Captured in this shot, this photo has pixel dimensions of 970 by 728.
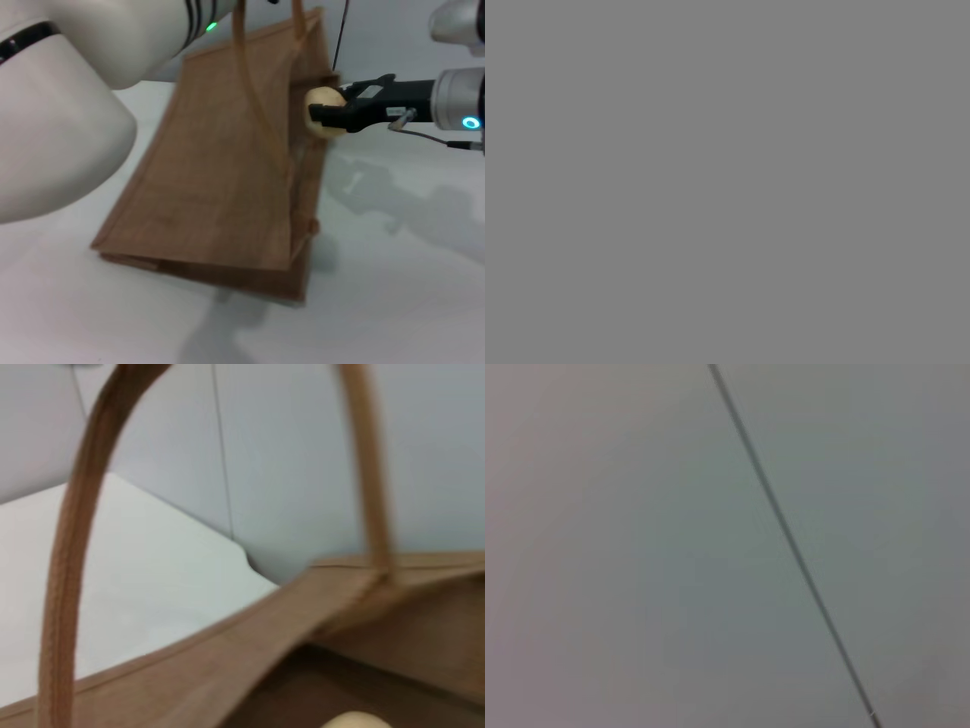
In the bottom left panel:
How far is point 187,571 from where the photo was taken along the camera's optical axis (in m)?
0.546

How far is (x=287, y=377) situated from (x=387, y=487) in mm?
138

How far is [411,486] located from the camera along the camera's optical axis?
1.199ft

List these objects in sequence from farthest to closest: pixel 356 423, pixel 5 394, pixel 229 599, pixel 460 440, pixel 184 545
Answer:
pixel 5 394 → pixel 184 545 → pixel 229 599 → pixel 356 423 → pixel 460 440

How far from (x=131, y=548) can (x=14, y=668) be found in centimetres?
21.4

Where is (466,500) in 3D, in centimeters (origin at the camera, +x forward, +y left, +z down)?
(33.4, -15.8, -3.3)

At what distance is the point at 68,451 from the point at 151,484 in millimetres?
193

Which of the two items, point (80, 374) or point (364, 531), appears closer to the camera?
point (364, 531)

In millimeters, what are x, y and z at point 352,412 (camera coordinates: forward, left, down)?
(383, -87, -111)

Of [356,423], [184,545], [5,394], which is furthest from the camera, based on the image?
[5,394]

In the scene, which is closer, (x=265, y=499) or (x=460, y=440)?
(x=460, y=440)

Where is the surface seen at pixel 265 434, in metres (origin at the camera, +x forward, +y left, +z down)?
(0.477, -0.019, -0.117)

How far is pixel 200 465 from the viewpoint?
59.7cm

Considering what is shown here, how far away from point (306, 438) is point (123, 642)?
0.263 meters

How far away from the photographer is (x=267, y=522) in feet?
1.749

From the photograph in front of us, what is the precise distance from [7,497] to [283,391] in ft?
1.815

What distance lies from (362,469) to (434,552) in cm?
9.1

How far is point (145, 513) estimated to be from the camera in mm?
683

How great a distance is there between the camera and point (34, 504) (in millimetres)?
732

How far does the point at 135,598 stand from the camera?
1.665ft

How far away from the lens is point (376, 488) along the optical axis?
394mm

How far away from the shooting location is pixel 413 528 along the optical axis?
0.380m
